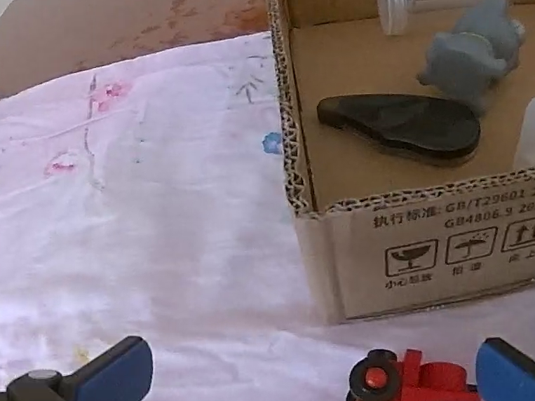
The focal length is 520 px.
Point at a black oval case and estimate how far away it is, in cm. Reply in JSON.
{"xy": [402, 127], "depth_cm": 26.0}
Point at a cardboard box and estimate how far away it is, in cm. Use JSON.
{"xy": [461, 240], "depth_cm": 18.9}
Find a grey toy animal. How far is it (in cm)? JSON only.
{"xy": [472, 54], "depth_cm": 25.2}
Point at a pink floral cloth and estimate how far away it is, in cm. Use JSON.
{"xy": [62, 240], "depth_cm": 27.1}
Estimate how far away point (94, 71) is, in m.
0.379
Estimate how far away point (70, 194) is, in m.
0.296
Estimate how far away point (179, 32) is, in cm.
42.1
